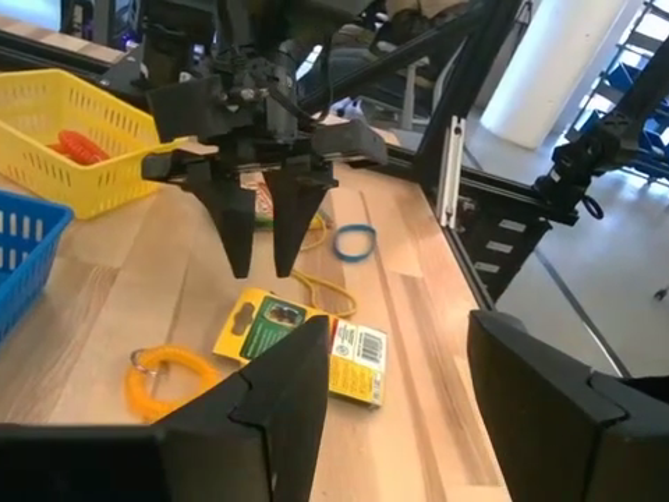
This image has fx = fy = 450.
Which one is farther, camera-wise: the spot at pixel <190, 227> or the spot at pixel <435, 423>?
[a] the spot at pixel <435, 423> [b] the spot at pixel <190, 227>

b

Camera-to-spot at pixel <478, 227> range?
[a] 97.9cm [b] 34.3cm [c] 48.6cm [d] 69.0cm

d

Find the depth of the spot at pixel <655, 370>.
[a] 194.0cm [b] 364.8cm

a

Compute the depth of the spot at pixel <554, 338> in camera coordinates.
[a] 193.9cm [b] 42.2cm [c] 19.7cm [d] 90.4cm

a

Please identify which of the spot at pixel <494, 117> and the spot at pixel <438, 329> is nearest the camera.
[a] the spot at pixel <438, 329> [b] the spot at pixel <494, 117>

a

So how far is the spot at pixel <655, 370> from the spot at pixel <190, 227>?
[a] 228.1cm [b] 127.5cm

a

